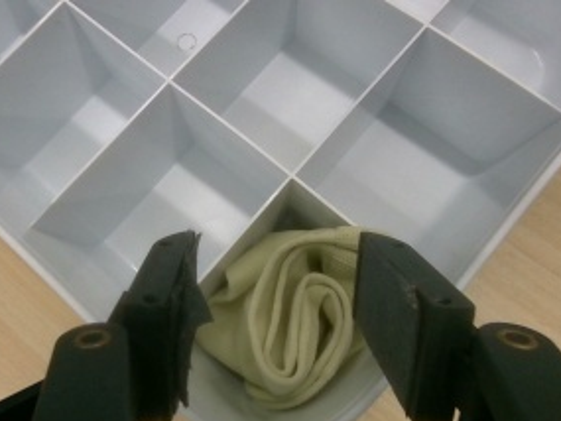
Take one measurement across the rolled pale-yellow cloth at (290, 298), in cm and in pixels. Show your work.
Physical size ≈ 5.3 cm
Opposite edges: (244, 251), (349, 357)
Size in the image = √((349 − 244)² + (357 − 251)²) = 149 px
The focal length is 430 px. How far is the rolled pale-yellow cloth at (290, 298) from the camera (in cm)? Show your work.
Depth = focal length × physical size / size in the image = 430 × 5.3 / 149 = 15.3 cm
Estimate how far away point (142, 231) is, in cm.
21.1
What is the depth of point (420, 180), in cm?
20.4
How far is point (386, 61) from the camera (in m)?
0.190
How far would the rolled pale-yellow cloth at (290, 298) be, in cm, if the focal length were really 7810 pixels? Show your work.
Depth = focal length × physical size / size in the image = 7810 × 5.3 / 149 = 277.8 cm
